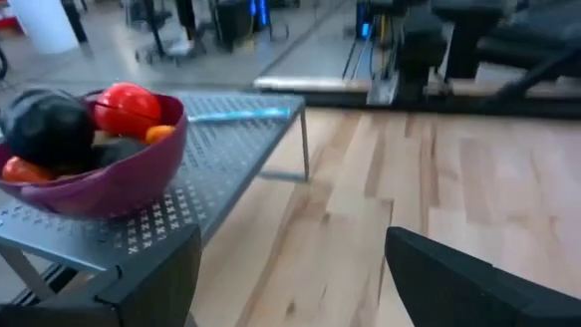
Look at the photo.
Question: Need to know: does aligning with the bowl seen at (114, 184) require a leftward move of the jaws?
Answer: yes

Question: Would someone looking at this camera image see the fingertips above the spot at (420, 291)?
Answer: yes

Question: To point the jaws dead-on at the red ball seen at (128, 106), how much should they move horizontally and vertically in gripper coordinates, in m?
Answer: left: 0.125m, up: 0.024m

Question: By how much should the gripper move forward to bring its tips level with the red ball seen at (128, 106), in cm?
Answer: 17.6cm

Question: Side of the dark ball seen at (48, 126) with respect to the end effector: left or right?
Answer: left

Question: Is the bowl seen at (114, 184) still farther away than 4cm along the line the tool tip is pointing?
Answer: yes

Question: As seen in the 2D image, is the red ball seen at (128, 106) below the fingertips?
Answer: no

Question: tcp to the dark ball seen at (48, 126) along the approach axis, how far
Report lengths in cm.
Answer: 12.5cm

